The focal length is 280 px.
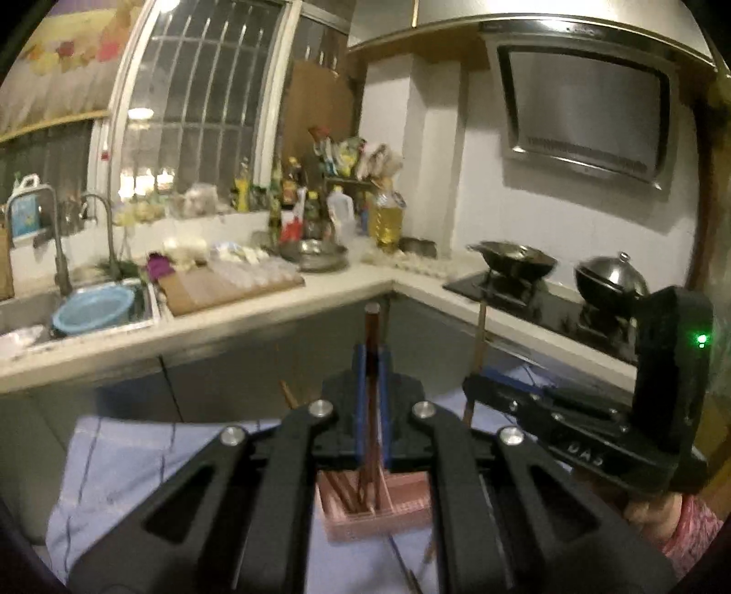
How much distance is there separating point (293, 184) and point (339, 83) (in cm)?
63.2

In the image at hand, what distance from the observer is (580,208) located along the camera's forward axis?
2.959 ft

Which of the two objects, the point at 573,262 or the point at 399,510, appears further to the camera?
the point at 573,262

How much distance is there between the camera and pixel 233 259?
75.6 cm

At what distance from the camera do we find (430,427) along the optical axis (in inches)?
2.83

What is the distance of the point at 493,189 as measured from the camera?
3.800 feet

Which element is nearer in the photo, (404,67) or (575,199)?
(575,199)

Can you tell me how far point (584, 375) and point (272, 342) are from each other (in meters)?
0.820

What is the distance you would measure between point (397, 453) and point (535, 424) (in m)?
0.092

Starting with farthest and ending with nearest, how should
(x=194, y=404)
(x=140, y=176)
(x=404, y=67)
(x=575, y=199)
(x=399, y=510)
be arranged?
(x=404, y=67)
(x=575, y=199)
(x=140, y=176)
(x=194, y=404)
(x=399, y=510)

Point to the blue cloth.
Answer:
(119, 457)

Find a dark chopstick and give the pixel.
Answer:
(371, 329)

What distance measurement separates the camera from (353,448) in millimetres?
63

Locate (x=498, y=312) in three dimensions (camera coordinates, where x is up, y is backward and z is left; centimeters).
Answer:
(-6.9, -77.1, -38.1)

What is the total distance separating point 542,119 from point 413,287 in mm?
811

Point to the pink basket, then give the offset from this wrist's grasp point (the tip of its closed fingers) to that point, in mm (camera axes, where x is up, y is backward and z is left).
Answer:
(407,498), offset (-241, -163, -50)

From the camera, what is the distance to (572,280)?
984 millimetres

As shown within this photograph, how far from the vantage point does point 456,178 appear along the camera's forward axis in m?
1.232

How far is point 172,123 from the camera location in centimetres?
82.2

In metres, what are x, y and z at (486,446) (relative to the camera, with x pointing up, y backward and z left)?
(-0.046, -0.068, -0.034)
